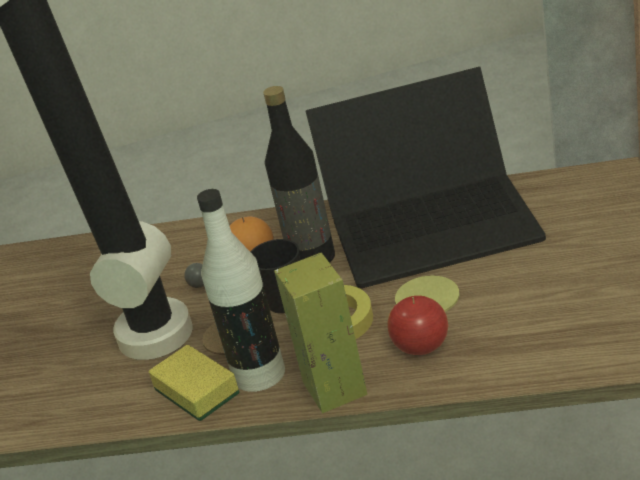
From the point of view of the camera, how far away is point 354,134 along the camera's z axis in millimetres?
1884

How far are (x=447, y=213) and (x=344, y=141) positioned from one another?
8.30 inches

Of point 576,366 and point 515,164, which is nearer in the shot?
point 576,366

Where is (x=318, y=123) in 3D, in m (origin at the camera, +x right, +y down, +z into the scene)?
(-0.002, -0.193, 1.880)

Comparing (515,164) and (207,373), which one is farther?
(515,164)

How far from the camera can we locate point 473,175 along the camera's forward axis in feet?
6.228

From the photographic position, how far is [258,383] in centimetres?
156.9

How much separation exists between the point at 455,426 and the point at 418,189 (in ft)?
2.595

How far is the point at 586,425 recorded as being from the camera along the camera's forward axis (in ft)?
7.956

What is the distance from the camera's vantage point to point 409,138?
1890 millimetres

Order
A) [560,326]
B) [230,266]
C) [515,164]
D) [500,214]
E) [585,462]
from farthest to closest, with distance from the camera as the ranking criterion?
[515,164] > [585,462] > [500,214] > [560,326] > [230,266]

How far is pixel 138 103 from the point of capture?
3.873 meters

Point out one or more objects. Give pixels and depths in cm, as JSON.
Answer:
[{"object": "sponge", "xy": [194, 382], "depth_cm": 156.0}, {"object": "laptop", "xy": [418, 178], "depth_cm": 189.3}]

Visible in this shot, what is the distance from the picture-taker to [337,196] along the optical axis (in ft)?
6.190

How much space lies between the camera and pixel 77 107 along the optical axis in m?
1.492

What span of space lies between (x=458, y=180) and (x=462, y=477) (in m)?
0.762

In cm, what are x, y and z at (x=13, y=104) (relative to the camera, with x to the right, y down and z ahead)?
(-101.9, -45.1, 377.2)

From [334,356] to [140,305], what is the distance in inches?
13.24
